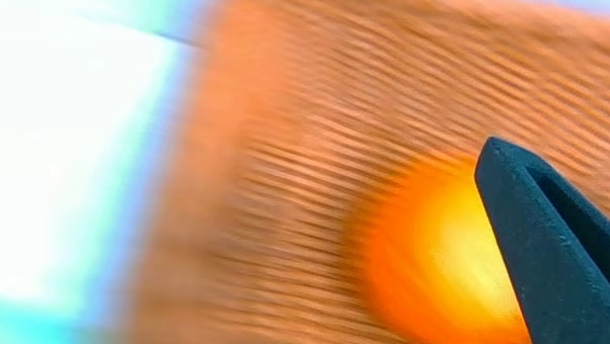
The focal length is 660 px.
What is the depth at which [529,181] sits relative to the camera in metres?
0.120

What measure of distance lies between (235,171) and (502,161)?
0.594ft

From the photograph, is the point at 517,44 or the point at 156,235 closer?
the point at 156,235

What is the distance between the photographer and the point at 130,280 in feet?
0.736

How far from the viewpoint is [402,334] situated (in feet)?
0.928

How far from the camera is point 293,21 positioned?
0.976 feet

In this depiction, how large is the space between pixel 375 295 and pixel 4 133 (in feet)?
0.691

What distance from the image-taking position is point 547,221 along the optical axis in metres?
0.110

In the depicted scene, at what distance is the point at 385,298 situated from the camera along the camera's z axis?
0.915 feet

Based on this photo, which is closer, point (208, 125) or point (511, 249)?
point (511, 249)

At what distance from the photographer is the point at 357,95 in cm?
32.0

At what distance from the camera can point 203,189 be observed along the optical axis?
0.263 metres

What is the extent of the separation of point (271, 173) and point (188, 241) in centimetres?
7.3

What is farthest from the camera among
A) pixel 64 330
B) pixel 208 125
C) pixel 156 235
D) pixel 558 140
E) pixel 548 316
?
pixel 558 140

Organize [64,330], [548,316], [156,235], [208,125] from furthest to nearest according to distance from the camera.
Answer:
[64,330] → [208,125] → [156,235] → [548,316]

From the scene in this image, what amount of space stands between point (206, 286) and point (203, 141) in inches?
2.42

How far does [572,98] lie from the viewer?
12.38 inches

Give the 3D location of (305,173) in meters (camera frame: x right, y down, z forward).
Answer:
(-0.001, 0.001, 0.317)

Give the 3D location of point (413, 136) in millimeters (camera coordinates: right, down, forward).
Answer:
(49, -17, 329)

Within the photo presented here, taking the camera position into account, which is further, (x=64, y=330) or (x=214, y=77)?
(x=64, y=330)

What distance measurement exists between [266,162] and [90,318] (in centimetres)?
11.2

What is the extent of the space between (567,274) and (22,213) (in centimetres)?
28.2

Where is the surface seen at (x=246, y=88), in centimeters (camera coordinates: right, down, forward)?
(-2.7, -3.7, 29.5)
